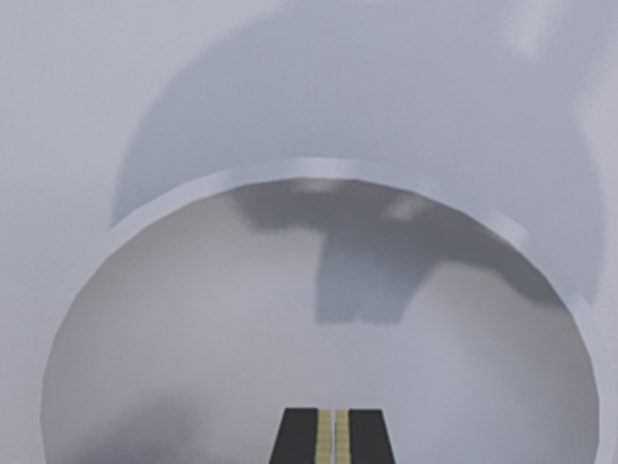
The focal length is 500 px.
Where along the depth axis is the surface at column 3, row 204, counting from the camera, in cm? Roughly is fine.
It's 11 centimeters away.
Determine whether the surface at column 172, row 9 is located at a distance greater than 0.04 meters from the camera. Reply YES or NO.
YES.
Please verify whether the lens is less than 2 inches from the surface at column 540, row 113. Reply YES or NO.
NO.
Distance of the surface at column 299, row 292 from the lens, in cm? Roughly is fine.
It's 11 centimeters away.
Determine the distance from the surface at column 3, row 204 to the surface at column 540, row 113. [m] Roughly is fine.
About 0.11 meters, straight-line.
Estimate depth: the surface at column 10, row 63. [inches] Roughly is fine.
I'd say 4 inches.
